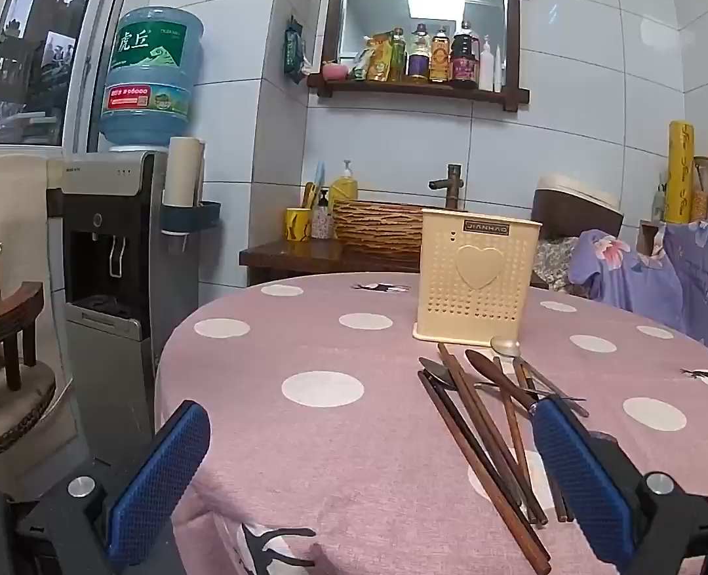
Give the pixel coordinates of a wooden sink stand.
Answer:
(341, 251)

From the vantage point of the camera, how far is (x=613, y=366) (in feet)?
1.320

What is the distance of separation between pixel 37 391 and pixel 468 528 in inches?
23.31

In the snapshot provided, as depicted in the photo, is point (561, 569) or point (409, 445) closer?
point (561, 569)

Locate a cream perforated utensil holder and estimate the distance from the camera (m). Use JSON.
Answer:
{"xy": [474, 273], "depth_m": 0.445}

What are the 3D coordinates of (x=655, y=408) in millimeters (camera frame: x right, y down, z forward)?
(292, 119, 296)

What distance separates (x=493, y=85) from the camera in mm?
1153

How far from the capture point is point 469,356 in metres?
0.361

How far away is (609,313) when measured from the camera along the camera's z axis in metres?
0.644

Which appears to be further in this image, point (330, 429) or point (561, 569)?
point (330, 429)

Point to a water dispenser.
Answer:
(121,253)

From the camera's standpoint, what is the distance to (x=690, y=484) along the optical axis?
7.24 inches

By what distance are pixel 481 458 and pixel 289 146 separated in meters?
1.215

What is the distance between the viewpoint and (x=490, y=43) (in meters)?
1.188

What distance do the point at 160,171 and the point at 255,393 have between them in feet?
2.431

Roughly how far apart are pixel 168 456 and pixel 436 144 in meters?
1.377

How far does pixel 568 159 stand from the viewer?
1.221 meters

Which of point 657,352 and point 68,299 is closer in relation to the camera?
point 657,352

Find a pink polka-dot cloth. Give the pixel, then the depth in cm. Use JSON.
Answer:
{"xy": [343, 436], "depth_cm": 27.2}

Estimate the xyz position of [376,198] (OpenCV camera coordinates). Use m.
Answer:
(0.078, -0.310, 1.386)

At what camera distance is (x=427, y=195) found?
1.350m
